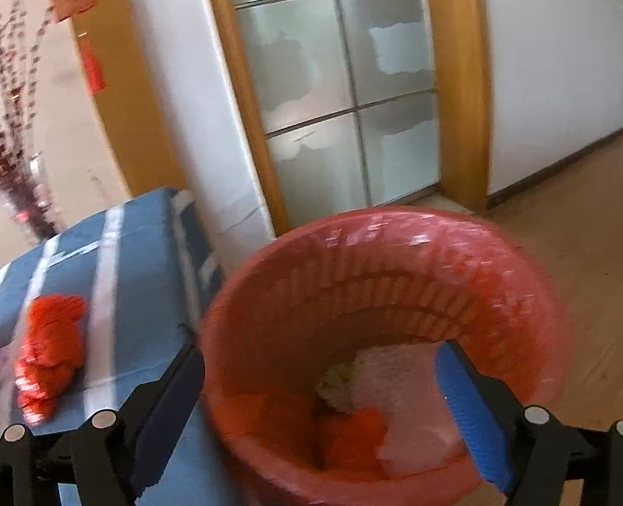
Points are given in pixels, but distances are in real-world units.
(1) Checking: how far is pixel (x=147, y=112) from pixel (x=582, y=157)?
Solution: Approx. 259.8 centimeters
(2) Depth check: is pixel (x=157, y=314) in front of pixel (x=582, y=157) from the camera's point of view? Yes or no?
Solution: Yes
(3) Pixel (x=221, y=160) is how far from the camera?
Solution: Approx. 95.3 centimeters
